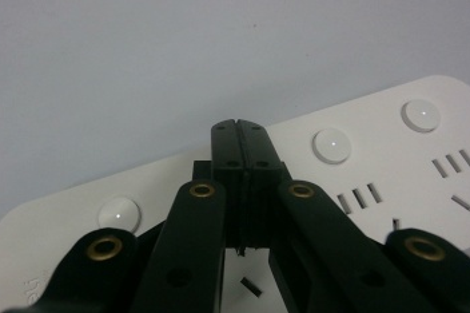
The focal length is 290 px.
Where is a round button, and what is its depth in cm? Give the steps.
Pixel: (331, 143)
Edges: (313, 146), (350, 146)
Apparent size = 350 - 313 = 37 px
Actual size ≈ 1.5 cm
Depth = focal length × actual size / apparent size = 290 × 1.5 / 37 = 11.8 cm
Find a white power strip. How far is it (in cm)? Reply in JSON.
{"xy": [397, 150], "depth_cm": 11.4}
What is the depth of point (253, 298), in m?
0.093
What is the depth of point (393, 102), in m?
0.122
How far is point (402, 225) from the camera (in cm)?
10.3
